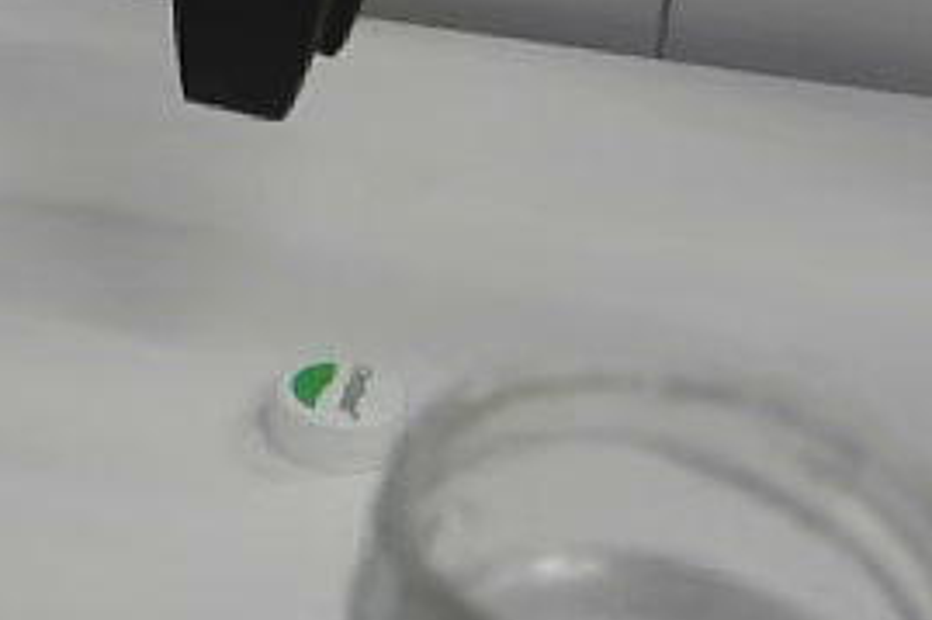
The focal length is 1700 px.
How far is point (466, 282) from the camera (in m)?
0.49
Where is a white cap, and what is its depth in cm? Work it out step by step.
Location: (334, 410)
Edges: (265, 415), (403, 415)
Size in the image = 403 − 265 = 138 px
True size ≈ 3.4 cm
Distance = focal length × true size / size in the image = 1700 × 3.4 / 138 = 41.9 cm
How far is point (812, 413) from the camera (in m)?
0.44
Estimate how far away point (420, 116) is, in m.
0.61
